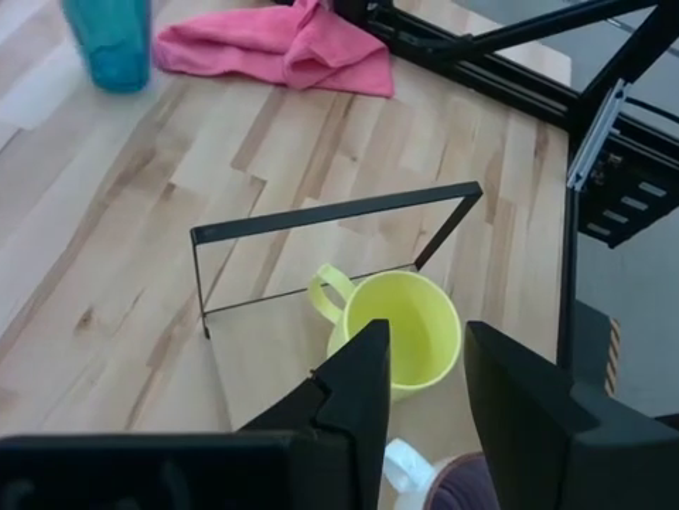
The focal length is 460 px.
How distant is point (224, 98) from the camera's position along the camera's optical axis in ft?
1.797

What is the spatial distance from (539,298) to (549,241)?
8.7 centimetres

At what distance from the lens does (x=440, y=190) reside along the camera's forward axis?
0.322m

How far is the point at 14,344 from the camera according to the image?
1.273ft

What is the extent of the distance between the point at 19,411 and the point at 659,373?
174.7 centimetres

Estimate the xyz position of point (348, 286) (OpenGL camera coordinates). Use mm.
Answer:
(8, -23, -339)

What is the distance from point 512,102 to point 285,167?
1.201 ft

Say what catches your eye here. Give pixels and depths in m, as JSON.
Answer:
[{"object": "yellow mug", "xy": [403, 333], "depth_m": 0.383}, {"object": "pink cloth", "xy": [283, 50], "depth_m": 0.582}]

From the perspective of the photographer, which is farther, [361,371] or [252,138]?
[252,138]

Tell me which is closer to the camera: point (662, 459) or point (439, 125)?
point (662, 459)

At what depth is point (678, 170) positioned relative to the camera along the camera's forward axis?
664 millimetres

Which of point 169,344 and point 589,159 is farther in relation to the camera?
point 589,159

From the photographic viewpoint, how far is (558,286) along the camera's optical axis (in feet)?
1.736

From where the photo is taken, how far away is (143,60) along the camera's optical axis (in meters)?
0.500

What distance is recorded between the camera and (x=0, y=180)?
447 millimetres

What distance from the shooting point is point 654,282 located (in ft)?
5.358

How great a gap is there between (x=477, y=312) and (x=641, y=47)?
1.304 feet

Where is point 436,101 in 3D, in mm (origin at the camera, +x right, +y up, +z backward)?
(136, 214, -629)
